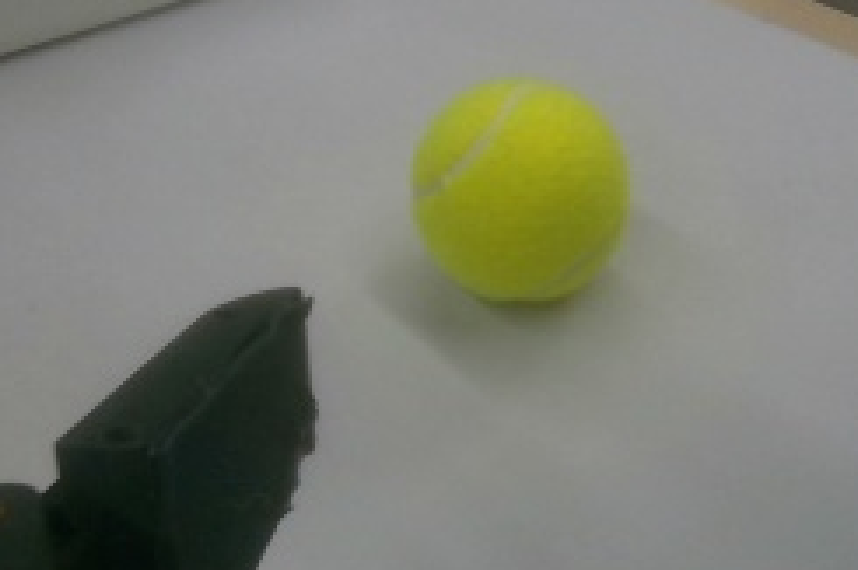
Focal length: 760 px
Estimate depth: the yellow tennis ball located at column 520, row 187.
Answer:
about 204 millimetres
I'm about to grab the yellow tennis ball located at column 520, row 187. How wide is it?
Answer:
about 61 millimetres
